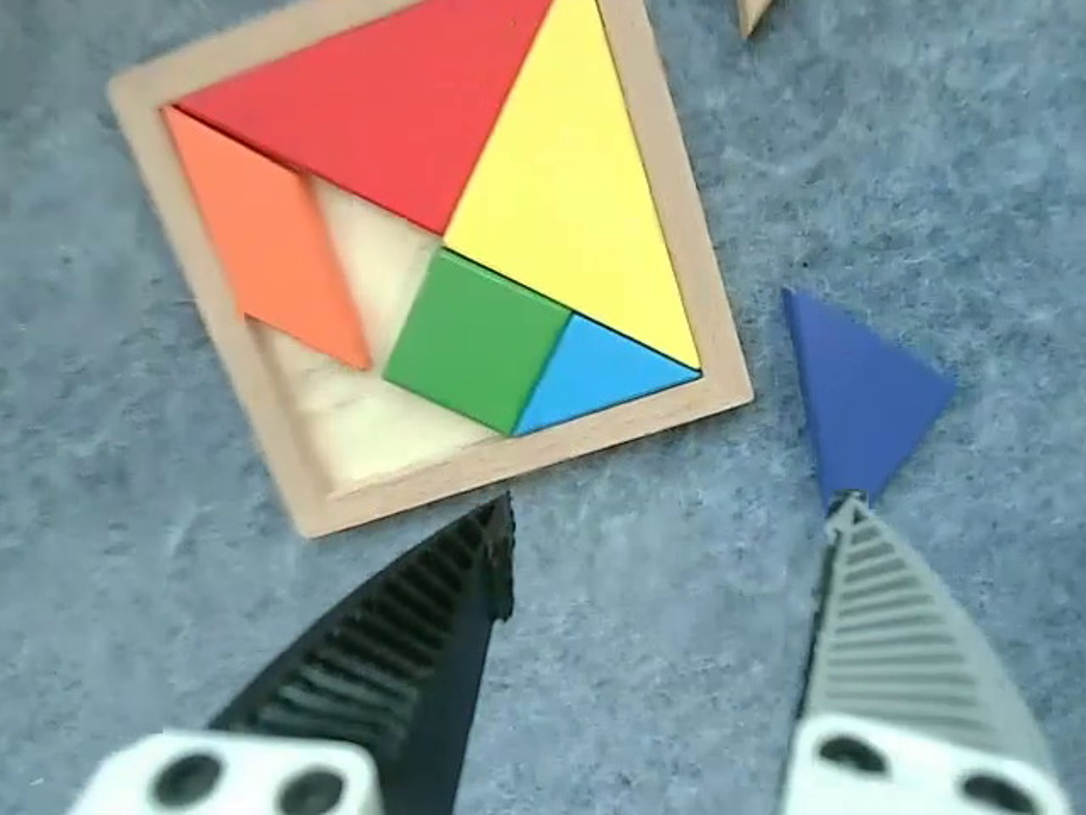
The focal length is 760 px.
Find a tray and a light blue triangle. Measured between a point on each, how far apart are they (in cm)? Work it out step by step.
Tray: at (297, 460), depth ≈ 19.7 cm
Light blue triangle: at (603, 376), depth ≈ 18.6 cm
Offset in the image plane ≈ 8.0 cm
Depth offset = 19.7 - 18.6 = 1.1 cm
Total distance = √(offset in the image plane² + depth offset²) = √(8.0² + 1.1²) = 8.1 cm
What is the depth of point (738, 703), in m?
0.216
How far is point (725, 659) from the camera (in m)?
0.213
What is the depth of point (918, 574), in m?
0.100
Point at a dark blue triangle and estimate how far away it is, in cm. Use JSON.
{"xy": [857, 399], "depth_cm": 18.3}
